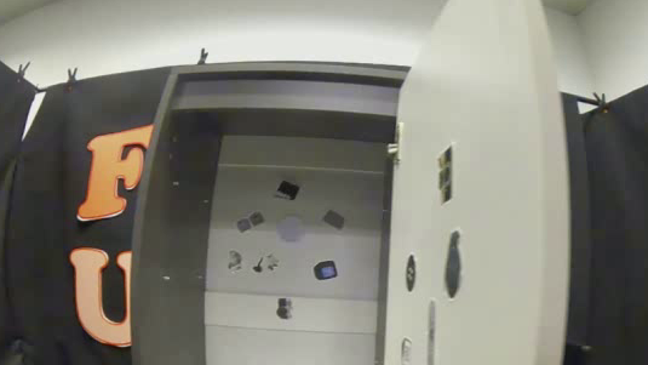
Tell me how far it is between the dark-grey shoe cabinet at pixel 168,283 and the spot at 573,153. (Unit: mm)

1231

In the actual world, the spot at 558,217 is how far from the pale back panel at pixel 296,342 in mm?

646

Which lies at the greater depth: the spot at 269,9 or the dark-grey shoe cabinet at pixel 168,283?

spot at 269,9

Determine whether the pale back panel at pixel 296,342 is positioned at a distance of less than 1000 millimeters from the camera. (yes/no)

yes

